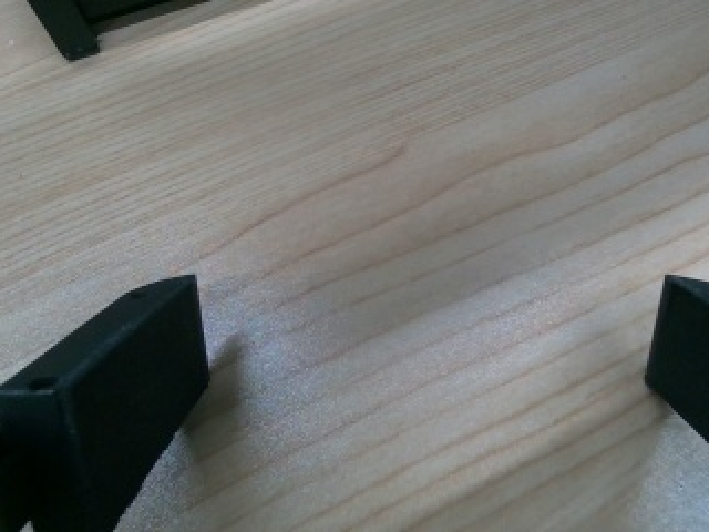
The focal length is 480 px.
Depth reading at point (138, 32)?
roughly 20 centimeters

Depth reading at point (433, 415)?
roughly 13 centimeters

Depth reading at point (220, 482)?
roughly 12 centimeters

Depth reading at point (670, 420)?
roughly 12 centimeters

